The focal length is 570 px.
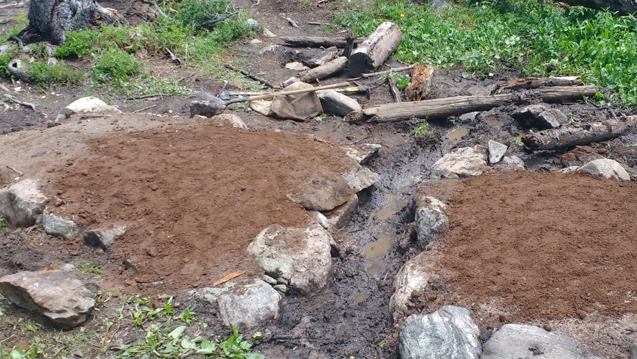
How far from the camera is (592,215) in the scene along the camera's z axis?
4.46 meters

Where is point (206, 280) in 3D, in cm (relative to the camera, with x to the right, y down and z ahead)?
(-87, 79, 458)

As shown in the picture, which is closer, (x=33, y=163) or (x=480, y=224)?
(x=480, y=224)

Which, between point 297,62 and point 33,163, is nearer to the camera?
point 33,163

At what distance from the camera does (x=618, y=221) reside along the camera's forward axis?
434cm

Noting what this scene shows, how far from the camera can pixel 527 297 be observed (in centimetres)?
385

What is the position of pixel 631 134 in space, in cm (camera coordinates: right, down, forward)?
(374, -54, 651)

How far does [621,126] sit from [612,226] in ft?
9.08

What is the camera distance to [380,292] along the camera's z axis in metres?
4.64

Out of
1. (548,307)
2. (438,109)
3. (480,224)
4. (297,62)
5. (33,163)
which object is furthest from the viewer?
(297,62)

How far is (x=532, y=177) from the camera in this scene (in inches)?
211

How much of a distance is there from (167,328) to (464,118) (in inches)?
189

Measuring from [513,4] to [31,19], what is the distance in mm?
8602

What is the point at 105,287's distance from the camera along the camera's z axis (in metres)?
4.63

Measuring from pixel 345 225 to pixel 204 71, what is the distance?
448cm

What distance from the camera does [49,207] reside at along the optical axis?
5.40 m

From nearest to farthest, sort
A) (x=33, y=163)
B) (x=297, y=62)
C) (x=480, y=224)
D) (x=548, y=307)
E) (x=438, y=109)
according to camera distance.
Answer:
1. (x=548, y=307)
2. (x=480, y=224)
3. (x=33, y=163)
4. (x=438, y=109)
5. (x=297, y=62)

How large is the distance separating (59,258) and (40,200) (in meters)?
0.77

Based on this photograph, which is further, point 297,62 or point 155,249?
point 297,62

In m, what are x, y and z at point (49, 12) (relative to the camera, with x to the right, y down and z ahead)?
(-4.21, -2.63, 9.54)

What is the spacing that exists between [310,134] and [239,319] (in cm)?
356

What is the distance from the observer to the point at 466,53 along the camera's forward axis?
30.2 feet

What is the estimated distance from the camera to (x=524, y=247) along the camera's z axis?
4.28 metres
